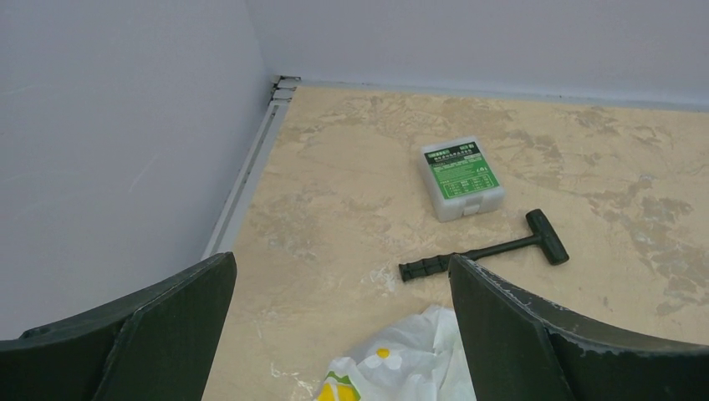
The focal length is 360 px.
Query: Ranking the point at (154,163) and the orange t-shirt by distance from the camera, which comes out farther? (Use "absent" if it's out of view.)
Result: absent
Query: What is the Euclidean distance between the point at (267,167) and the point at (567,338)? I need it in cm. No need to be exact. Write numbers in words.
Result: Fifty-four centimetres
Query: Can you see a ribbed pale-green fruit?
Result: Nope
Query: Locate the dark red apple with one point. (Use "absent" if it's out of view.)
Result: absent
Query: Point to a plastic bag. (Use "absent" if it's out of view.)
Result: (401,359)
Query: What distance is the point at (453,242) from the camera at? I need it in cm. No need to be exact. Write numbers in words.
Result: Forty-seven centimetres
